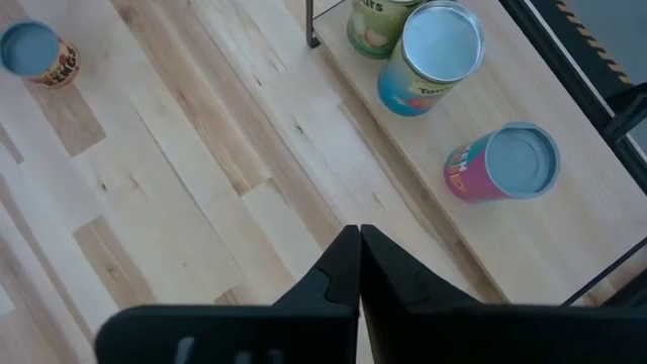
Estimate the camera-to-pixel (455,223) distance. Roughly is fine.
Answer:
35 cm
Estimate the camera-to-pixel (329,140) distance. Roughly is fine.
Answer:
39 cm
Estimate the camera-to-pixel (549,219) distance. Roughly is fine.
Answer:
35 cm
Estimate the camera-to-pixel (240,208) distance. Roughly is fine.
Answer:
38 cm
